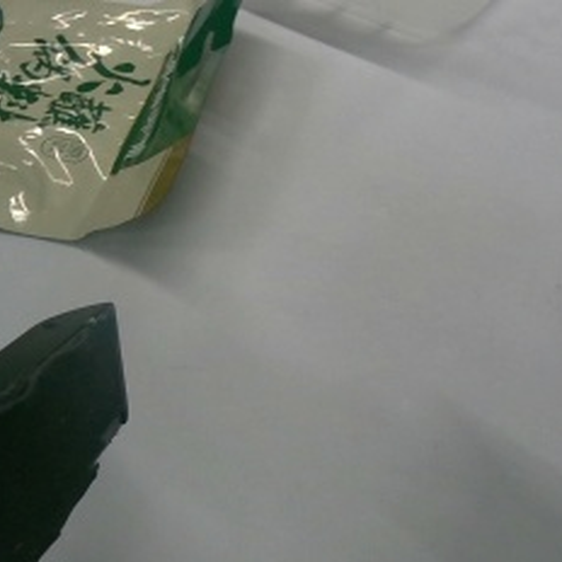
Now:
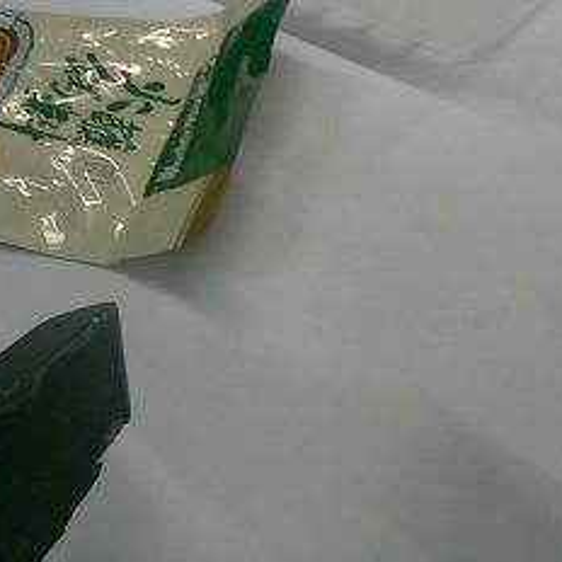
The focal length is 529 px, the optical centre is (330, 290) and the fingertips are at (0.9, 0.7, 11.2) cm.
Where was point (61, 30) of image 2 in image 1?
[31, 12]
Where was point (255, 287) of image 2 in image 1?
[222, 262]
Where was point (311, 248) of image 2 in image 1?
[276, 223]
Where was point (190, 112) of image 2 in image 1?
[158, 91]
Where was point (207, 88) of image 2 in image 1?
[174, 66]
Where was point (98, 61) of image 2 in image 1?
[67, 42]
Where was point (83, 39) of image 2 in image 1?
[53, 21]
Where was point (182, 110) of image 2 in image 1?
[152, 90]
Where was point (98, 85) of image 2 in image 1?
[67, 67]
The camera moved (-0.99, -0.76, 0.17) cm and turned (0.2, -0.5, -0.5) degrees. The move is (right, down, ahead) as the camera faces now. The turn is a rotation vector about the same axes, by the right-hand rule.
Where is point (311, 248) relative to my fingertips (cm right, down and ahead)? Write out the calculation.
In image 1: (276, 223)
Lens distortion: small
With the camera's turn undone = (276, 223) rotated by (-0.2, 0.5, 0.5) degrees = (281, 224)
Disparity in x = 281 − 311 = -30 px
Pixels from centre = 281 − 330 = -49 px
Depth = (focal length × move right − pixels from centre × move ahead) ÷ disparity = (529 × (-0.99) − (-49) × 0.17) ÷ (-30) = (-523.71 − (-8.33)) ÷ (-30) = -515.38 ÷ (-30) = 17.2 cm
Right of the camera = (x − centre x) × depth ÷ focal length = (311 − 330) × 17.2 ÷ 529 = -0.6 cm
Down from the camera = (y − centre y) × depth ÷ focal length = (248 − 290) × 17.2 ÷ 529 = -1.4 cm
Offset = (right, down, depth) − fingertips = (-0.6, -1.4, 17.2) − (0.9, 0.7, 11.2) = (-1.5, -2.1, 6.0) cm
Would closing now pinch that exact spot? no
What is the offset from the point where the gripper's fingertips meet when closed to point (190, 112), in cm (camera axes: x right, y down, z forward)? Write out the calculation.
In image 1: (158, 91)
Lens distortion: small
With the camera's turn undone = (158, 91) rotated by (-0.2, 0.5, 0.5) degrees = (165, 92)
Disparity in x = 165 − 190 = -25 px
Pixels from centre = 165 − 330 = -165 px
Depth = (focal length × move right − pixels from centre × move ahead) ÷ disparity = (529 × (-0.99) − (-165) × 0.17) ÷ (-25) = (-523.71 − (-28.05)) ÷ (-25) = -495.66 ÷ (-25) = 19.8 cm
Right of the camera = (x − centre x) × depth ÷ focal length = (190 − 330) × 19.8 ÷ 529 = -5.2 cm
Down from the camera = (y − centre y) × depth ÷ focal length = (112 − 290) × 19.8 ÷ 529 = -6.7 cm
Offset = (right, down, depth) − fingertips = (-5.2, -6.7, 19.8) − (0.9, 0.7, 11.2) = (-6.1, -7.4, 8.6) cm
Would closing now pinch that exact spot? no
